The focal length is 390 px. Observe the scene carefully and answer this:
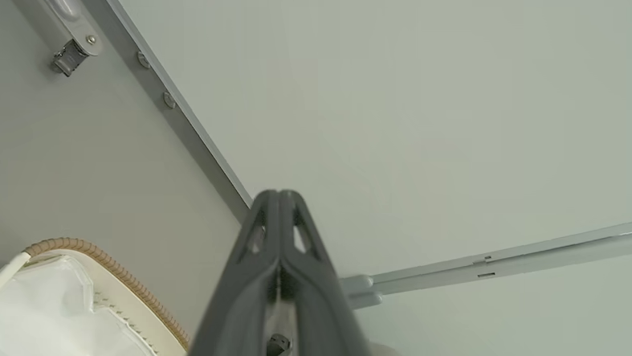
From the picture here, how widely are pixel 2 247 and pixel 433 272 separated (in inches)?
33.18

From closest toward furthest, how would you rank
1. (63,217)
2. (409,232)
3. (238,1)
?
1. (63,217)
2. (238,1)
3. (409,232)

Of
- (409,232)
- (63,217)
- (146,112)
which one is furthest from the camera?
(409,232)

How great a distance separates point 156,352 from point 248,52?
0.511 m

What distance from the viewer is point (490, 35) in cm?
64.5

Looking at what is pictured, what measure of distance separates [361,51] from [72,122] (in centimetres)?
50.0

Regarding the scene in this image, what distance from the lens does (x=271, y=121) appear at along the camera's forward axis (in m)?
0.755

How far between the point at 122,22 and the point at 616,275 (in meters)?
1.127

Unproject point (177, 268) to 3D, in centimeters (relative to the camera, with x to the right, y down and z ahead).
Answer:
(-26.5, 17.3, 70.7)

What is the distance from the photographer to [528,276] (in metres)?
0.897

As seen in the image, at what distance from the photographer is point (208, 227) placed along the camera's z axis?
84.3 centimetres

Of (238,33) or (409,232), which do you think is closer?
(238,33)

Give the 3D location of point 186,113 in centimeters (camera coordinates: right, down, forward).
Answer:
(-25.6, -13.1, 75.8)

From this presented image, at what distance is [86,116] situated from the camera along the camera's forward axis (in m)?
0.634

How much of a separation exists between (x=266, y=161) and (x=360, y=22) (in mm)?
314

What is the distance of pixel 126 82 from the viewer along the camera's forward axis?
756 millimetres

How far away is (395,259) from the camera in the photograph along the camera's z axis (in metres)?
0.912

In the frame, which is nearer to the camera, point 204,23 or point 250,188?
point 204,23

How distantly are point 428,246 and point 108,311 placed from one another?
26.73 inches

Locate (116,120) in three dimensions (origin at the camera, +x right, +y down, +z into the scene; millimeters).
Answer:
(-376, -113, 697)

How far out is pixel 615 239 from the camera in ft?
2.703

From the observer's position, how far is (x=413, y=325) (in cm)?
102.4

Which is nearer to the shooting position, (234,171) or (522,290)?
(234,171)
